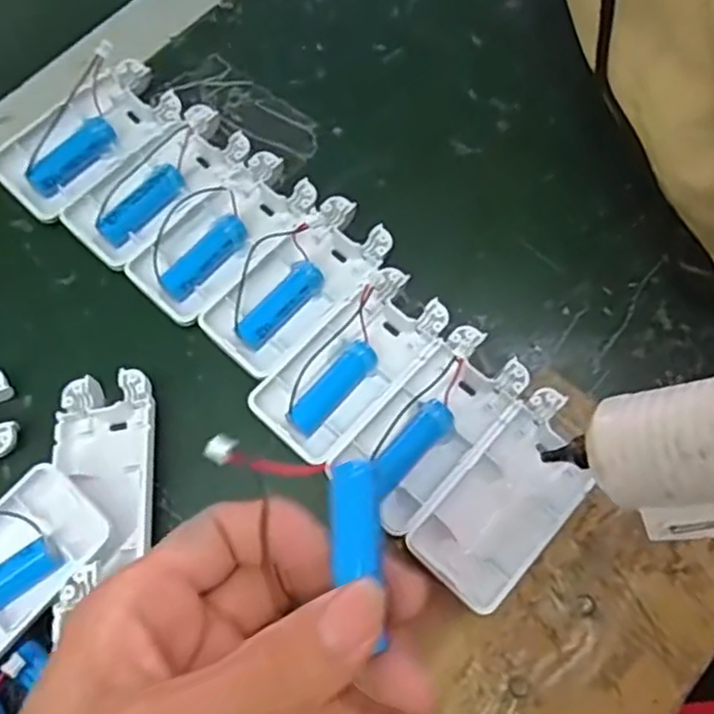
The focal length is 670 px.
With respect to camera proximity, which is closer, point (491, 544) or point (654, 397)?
point (654, 397)

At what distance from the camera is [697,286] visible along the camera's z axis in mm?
326

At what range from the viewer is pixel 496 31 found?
38.1 centimetres

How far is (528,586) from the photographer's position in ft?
0.920

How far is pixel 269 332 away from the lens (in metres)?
0.309

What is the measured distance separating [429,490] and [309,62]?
0.245 meters

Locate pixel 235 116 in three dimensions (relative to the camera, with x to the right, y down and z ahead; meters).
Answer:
(-0.066, -0.131, 0.362)

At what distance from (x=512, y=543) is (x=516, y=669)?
0.049 meters

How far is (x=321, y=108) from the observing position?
14.28 inches

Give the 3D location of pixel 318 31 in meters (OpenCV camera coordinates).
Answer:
(-0.022, -0.186, 0.380)

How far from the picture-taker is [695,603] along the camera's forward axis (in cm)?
27.9

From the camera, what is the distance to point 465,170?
0.351 m

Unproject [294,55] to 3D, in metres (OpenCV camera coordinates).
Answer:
(-0.035, -0.170, 0.375)

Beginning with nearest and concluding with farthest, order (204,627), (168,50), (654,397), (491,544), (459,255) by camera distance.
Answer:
(204,627), (654,397), (491,544), (459,255), (168,50)

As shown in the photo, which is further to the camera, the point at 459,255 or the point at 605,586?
the point at 459,255

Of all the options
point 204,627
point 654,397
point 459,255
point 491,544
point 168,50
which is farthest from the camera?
point 168,50

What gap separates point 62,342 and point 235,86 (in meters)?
0.167

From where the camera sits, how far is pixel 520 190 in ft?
1.146

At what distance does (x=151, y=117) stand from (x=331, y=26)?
11.7 cm

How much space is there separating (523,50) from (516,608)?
0.295m

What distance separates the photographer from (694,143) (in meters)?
0.269

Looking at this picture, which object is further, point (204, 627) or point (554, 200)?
point (554, 200)

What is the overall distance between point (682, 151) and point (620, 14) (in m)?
0.064
